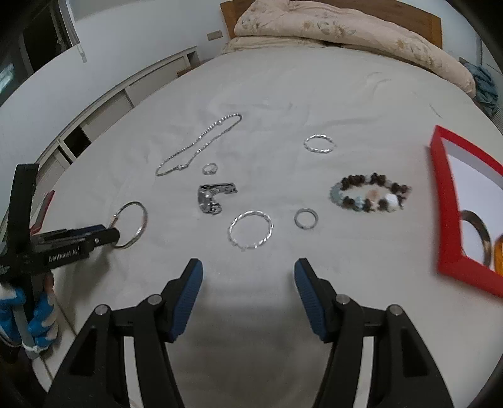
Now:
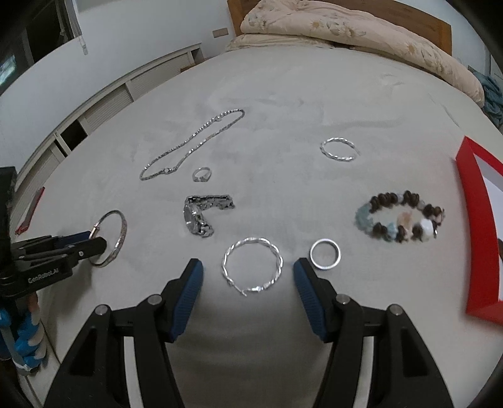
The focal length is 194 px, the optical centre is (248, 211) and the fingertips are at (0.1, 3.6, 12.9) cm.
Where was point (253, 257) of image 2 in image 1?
[252, 224]
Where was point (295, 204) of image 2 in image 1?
[283, 186]
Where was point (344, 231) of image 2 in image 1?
[321, 203]
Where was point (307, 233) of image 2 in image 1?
[292, 205]
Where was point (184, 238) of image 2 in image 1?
[197, 217]
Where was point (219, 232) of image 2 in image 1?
[226, 210]
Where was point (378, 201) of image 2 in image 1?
[348, 181]
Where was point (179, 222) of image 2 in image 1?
[194, 206]
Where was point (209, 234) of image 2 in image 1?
[218, 212]
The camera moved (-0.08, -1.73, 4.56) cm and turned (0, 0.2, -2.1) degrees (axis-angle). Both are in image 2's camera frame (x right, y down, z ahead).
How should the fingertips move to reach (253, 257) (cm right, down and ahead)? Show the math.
In image 1: (252, 224)
Lens distortion: small
Corrected for the turn = (252, 224) rotated by (0, -0.2, 2.1) degrees = (251, 224)
Disparity in y = 224 - 257 = -33 px
Pixels from centre = 224 - 211 = 13 px
Depth = (focal length · move down - pixels from centre · move ahead) / disparity = (194 · (-1.73) - 13 · 4.56) / (-33) = (-335.62 - 59.28) / (-33) = -394.9 / (-33) = 12.0 cm
Right of the camera = (x - centre x) · depth / focal length = (253 - 248) · 12.0 / 194 = 0.3 cm
Down from the camera = (y - centre y) · depth / focal length = (257 - 211) · 12.0 / 194 = 2.8 cm
From the fingertips = (right, down, depth) - fingertips = (0.3, 2.8, 12.0) - (0.1, 3.6, 12.9) = (0.2, -0.8, -0.9) cm
Between the fingers? yes
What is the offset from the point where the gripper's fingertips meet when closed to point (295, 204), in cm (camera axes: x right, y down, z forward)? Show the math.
In image 1: (283, 186)
Lens distortion: small
Corrected for the turn = (283, 186) rotated by (0, -0.2, 2.1) degrees = (283, 187)
Disparity in y = 187 - 204 = -17 px
Pixels from centre = 187 - 211 = -24 px
Depth = (focal length · move down - pixels from centre · move ahead) / disparity = (194 · (-1.73) - (-24) · 4.56) / (-17) = (-335.62 - (-109.44)) / (-17) = -226.18 / (-17) = 13.3 cm
Right of the camera = (x - centre x) · depth / focal length = (295 - 248) · 13.3 / 194 = 3.2 cm
Down from the camera = (y - centre y) · depth / focal length = (204 - 211) · 13.3 / 194 = -0.5 cm
From the fingertips = (right, down, depth) - fingertips = (3.2, -0.5, 13.3) - (0.1, 3.6, 12.9) = (3.1, -4.1, 0.4) cm
Between the fingers? no
